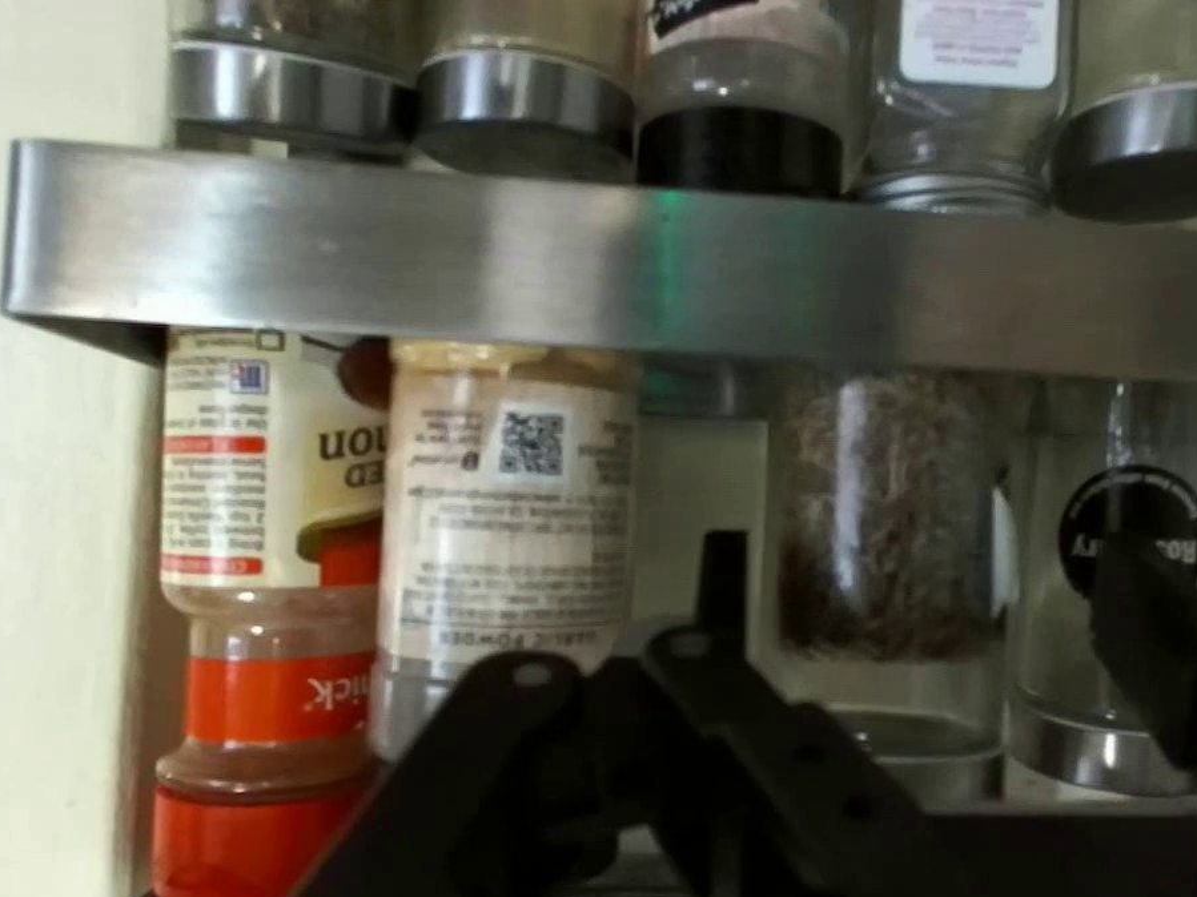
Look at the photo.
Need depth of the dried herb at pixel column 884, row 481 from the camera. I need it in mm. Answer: Around 154 millimeters
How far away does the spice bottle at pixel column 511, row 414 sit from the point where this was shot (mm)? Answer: Around 157 millimeters
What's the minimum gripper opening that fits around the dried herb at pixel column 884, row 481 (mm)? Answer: Around 35 millimeters
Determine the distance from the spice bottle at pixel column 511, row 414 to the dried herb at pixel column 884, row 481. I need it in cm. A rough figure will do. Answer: Around 6 centimeters
